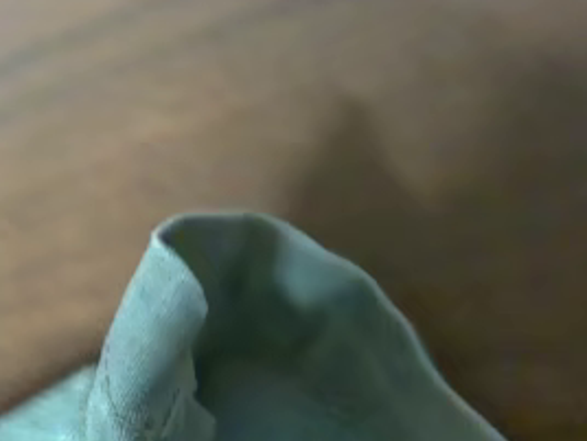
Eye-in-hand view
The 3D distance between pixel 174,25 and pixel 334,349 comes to 0.071 meters.
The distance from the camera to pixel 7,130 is 0.154 meters.
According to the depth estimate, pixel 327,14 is 0.130 meters from the camera.
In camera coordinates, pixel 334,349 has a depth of 0.116 meters.
